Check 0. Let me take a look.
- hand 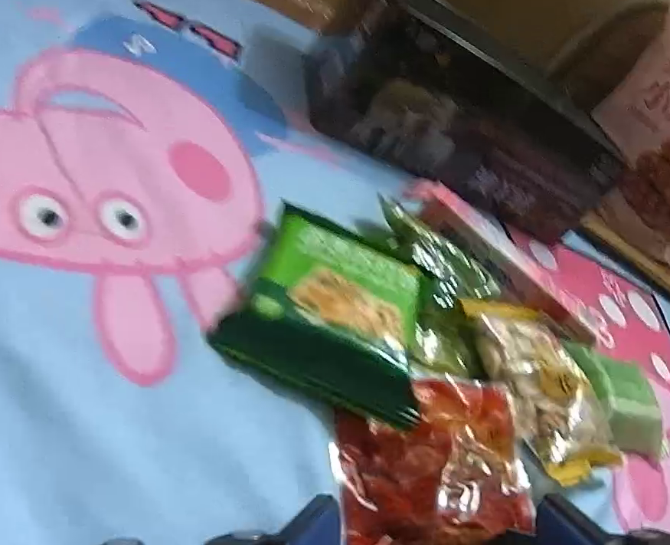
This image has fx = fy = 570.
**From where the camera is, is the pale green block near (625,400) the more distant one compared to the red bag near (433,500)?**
yes

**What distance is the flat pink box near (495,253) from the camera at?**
~28.2 centimetres

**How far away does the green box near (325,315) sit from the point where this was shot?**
~18.8 centimetres

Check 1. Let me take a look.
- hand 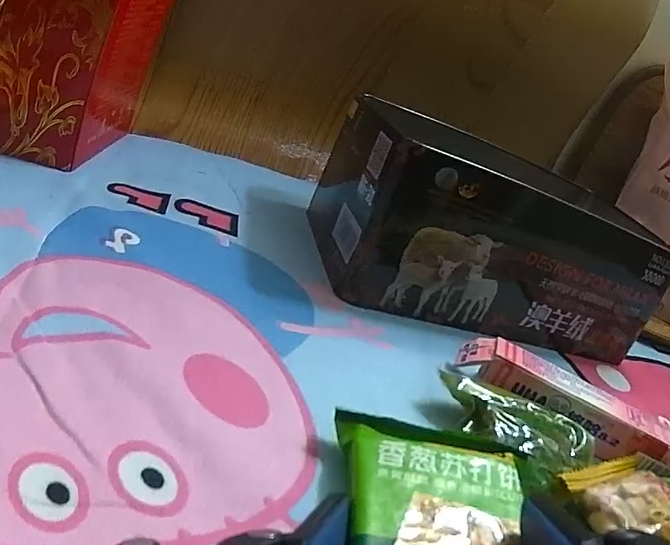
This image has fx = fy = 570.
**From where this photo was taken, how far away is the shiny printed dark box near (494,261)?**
~28.1 centimetres

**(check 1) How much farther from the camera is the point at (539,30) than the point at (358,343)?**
~16.7 centimetres

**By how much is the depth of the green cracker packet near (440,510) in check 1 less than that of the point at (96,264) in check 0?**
3.6 centimetres

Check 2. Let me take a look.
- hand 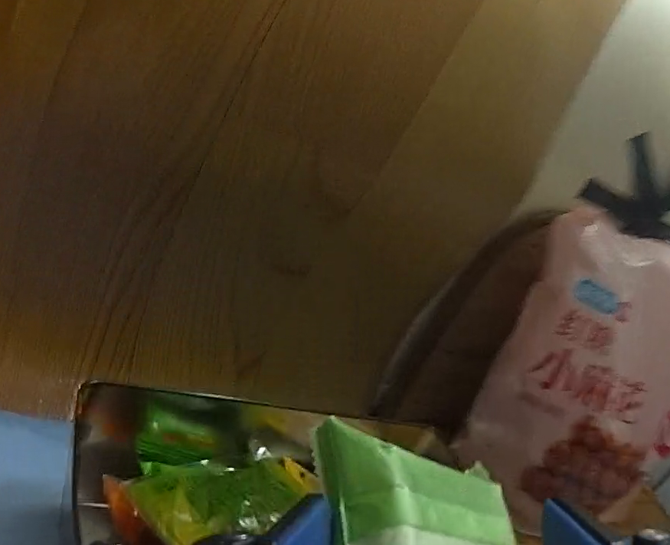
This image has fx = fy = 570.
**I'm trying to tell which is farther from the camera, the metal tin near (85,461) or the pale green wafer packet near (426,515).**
the metal tin

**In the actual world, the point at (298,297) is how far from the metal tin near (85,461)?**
~18.0 centimetres

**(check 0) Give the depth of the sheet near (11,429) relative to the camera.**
~12.7 centimetres

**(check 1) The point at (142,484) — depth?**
~14.7 centimetres

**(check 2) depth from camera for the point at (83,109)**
~26.0 centimetres

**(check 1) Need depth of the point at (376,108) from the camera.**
~31.1 centimetres

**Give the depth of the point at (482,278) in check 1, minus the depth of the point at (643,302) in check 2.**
-8.0 centimetres

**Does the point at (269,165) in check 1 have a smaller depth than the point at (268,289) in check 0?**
no

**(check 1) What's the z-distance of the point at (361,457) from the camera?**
~15.3 centimetres

